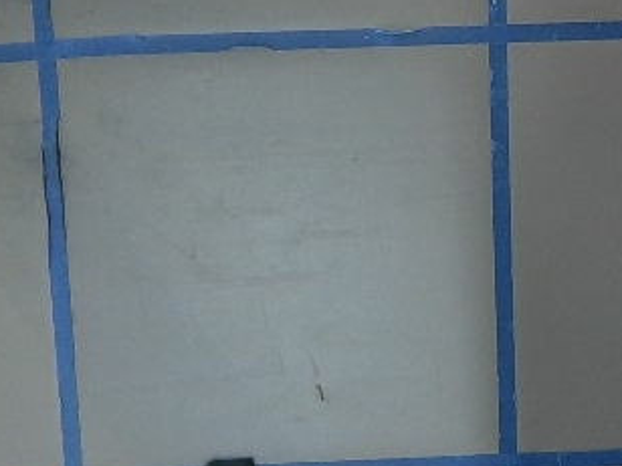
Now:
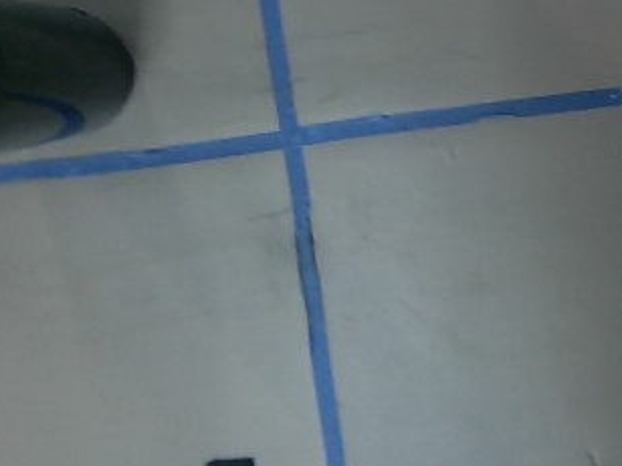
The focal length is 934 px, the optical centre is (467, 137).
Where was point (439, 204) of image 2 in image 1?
[188, 128]
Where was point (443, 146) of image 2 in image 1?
[196, 71]
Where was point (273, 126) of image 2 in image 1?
[29, 37]
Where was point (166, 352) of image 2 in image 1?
out of view
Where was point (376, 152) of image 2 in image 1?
[130, 71]
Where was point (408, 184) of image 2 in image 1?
[159, 105]
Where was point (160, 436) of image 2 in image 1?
out of view
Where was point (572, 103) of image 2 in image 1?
[326, 41]
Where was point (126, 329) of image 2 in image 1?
out of view
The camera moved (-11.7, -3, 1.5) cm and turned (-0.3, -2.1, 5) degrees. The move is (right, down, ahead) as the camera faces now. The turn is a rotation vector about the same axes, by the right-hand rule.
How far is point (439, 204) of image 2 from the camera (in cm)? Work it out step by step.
In image 1: (188, 128)
Lens distortion: small
Without the rotation = (188, 128) rotated by (0.3, 2.1, -5) degrees = (225, 146)
Parallax in x = 225 - 439 = -214 px
Pixels from centre = 225 - 467 = -242 px
Depth = (focal length × move right - pixels from centre × move ahead) / parallax = (934 × (-11.7) - (-242) × 1.5) / (-214) = (-10927.8 - (-363)) / (-214) = -10564.8 / (-214) = 49.4 cm
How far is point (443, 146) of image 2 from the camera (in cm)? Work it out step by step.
In image 1: (196, 71)
Lens distortion: small
Without the rotation = (196, 71) rotated by (0.3, 2.1, -5) degrees = (228, 89)
Parallax in x = 228 - 443 = -215 px
Pixels from centre = 228 - 467 = -239 px
Depth = (focal length × move right - pixels from centre × move ahead) / parallax = (934 × (-11.7) - (-239) × 1.5) / (-215) = (-10927.8 - (-358.5)) / (-215) = -10569.3 / (-215) = 49.2 cm
